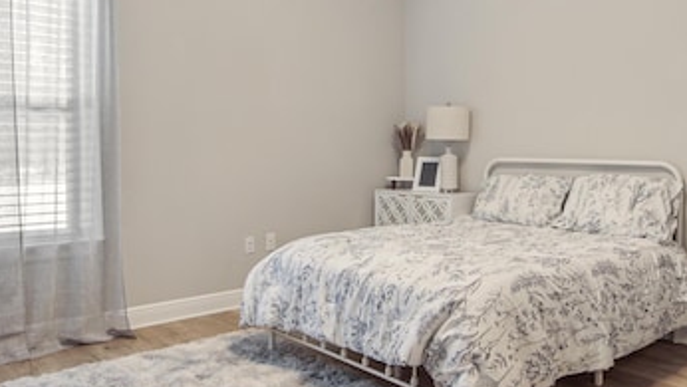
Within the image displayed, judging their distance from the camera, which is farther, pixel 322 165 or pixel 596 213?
pixel 322 165

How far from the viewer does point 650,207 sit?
3378 millimetres

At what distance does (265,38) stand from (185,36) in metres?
0.59

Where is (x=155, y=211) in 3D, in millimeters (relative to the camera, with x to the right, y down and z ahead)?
(-1136, 98, 3767)

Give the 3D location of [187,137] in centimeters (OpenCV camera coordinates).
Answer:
(-98, -36, 387)

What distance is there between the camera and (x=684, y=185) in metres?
3.45

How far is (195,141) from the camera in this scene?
3911mm

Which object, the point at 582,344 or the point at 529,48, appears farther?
the point at 529,48

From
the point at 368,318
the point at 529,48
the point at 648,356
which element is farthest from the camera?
the point at 529,48

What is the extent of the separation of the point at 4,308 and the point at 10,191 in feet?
1.95

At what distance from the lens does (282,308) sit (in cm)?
301

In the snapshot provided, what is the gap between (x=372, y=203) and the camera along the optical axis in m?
4.98

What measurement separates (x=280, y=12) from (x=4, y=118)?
1.92 m

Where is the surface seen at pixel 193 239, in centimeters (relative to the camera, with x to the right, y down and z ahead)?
(-95, 28, 395)

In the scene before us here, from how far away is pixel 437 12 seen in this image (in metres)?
4.75

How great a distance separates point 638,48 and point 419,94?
1.78 m

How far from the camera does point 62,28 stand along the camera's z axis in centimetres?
328

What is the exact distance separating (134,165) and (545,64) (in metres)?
2.71

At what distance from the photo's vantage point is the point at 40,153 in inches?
129

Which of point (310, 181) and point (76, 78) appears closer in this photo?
point (76, 78)

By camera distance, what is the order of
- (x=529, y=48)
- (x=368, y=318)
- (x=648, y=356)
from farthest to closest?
(x=529, y=48) → (x=648, y=356) → (x=368, y=318)

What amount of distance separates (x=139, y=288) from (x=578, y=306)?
247cm

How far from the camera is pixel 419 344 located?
2287mm
